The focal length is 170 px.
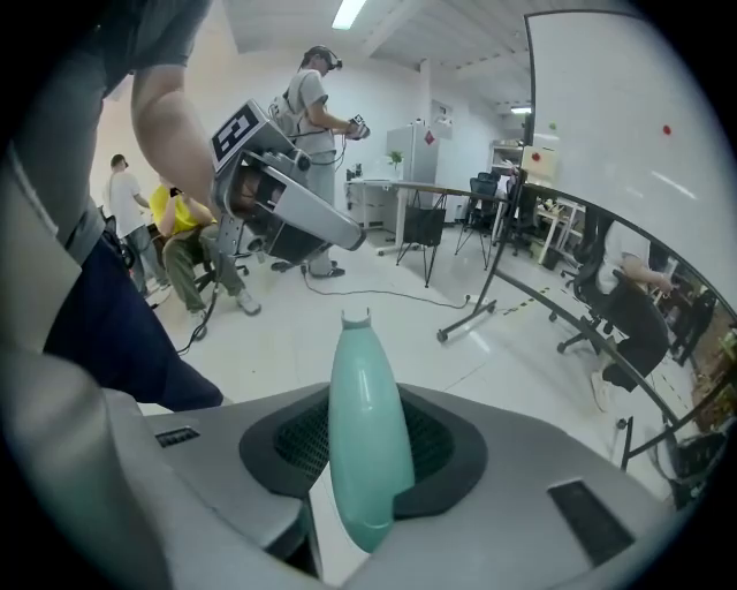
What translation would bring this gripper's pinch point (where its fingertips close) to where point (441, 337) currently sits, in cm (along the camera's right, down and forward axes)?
(51.2, 25.1, 95.5)

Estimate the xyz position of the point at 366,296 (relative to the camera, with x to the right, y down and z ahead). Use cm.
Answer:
(2.2, 5.6, 157.0)

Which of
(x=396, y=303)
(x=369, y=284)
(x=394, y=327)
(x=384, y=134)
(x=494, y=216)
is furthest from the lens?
(x=494, y=216)

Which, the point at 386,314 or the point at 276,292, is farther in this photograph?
the point at 276,292

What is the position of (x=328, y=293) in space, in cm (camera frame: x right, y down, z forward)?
(-34.0, 2.6, 164.1)

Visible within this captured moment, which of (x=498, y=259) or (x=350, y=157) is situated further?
(x=350, y=157)

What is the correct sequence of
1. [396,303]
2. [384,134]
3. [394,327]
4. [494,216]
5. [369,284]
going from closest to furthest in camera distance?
1. [394,327]
2. [396,303]
3. [369,284]
4. [384,134]
5. [494,216]

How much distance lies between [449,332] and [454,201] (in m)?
3.70

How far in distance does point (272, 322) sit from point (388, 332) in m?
0.94

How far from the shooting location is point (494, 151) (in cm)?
327.2

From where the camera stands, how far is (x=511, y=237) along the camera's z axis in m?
2.87

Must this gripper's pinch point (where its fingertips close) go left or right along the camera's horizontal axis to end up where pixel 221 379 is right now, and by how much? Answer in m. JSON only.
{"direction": "left", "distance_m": 0.918}

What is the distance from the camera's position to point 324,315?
1.39 metres

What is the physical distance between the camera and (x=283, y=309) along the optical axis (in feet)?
4.79

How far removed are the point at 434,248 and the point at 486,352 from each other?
1065 mm

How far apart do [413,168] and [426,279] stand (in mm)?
1911

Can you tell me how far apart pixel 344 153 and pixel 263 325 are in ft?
9.54

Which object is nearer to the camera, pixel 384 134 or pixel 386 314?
pixel 386 314

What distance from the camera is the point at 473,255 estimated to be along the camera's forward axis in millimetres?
2371

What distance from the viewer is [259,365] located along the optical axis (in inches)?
38.82

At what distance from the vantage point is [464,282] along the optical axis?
1.72 meters

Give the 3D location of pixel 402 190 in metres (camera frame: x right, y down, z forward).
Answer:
(0.478, -1.252, 1.983)

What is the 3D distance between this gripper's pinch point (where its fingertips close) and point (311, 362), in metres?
1.05

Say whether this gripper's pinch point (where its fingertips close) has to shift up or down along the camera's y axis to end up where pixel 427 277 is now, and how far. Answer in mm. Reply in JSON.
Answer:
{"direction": "up", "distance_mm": 189}

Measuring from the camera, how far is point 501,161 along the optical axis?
326.2cm

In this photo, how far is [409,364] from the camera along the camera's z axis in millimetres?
978

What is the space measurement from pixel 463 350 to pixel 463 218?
13.580 feet
